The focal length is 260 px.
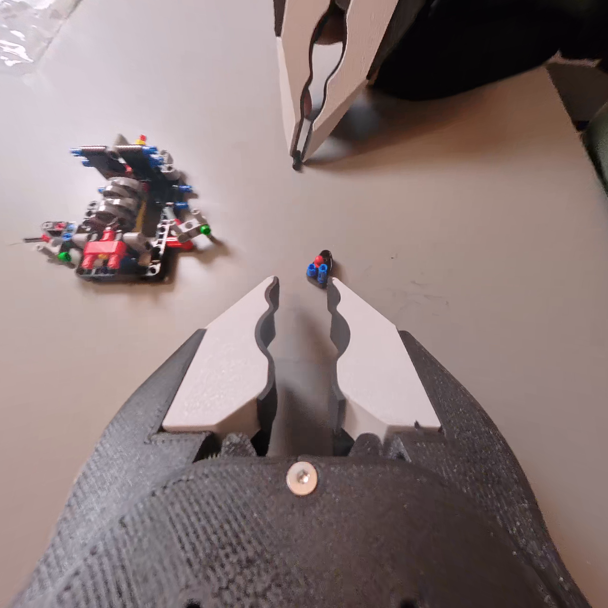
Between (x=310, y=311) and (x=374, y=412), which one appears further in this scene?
(x=310, y=311)

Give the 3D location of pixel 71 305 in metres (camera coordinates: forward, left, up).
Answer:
(0.172, 0.156, -0.001)

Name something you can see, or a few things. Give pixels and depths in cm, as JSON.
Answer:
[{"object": "red pin", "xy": [318, 259], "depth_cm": 16.3}, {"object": "partly built lego model", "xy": [131, 217], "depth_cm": 16.9}, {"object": "dark sleeve", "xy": [477, 39], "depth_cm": 21.4}]

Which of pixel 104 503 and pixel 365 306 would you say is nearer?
pixel 104 503

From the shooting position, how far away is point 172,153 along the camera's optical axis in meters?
0.213

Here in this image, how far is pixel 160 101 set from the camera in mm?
234

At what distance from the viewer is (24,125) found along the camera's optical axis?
0.230 metres

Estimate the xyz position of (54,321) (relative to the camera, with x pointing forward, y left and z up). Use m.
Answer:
(0.168, 0.164, -0.012)

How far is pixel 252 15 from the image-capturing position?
27.2 centimetres

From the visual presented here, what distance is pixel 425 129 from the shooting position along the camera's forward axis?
212mm

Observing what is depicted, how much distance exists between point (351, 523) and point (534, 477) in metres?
0.150

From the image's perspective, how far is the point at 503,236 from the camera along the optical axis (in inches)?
7.00

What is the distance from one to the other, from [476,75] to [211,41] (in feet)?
0.837

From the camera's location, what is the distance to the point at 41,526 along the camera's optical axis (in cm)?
13.2

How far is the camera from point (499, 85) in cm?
22.5

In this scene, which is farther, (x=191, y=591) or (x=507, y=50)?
(x=507, y=50)

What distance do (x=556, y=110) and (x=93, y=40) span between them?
45.0 cm

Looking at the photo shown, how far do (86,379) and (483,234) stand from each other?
0.276 metres
